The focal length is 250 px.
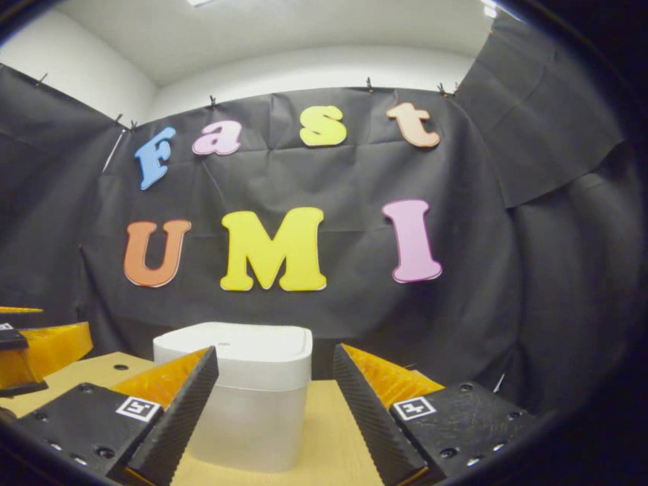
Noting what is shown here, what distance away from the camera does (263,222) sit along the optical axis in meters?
0.795

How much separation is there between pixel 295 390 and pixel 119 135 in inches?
67.47

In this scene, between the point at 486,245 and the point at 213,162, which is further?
the point at 213,162

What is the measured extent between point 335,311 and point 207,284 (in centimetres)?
43.8

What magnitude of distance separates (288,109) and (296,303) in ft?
2.968

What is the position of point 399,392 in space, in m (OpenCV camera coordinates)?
(0.040, 0.079, 0.091)

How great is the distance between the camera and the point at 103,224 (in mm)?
768

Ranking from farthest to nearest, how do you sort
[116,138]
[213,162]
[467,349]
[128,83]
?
1. [128,83]
2. [116,138]
3. [213,162]
4. [467,349]

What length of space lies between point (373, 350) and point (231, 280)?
52.9 cm

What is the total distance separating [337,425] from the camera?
421 millimetres

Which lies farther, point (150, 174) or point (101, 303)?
point (150, 174)

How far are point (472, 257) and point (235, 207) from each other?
0.847m

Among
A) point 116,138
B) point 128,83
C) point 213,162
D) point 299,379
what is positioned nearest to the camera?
point 299,379

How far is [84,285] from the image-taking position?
0.678 m

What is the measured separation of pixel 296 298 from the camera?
738 mm

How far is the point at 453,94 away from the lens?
887 millimetres

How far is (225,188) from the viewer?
832 millimetres

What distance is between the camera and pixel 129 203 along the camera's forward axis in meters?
0.836

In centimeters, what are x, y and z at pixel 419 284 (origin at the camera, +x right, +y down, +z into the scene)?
(30.1, 14.1, 71.3)

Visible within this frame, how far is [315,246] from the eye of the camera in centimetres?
77.1

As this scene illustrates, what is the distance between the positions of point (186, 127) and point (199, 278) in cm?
85.1

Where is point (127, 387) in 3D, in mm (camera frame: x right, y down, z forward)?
(-85, 78, 65)

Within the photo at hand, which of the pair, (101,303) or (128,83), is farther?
(128,83)
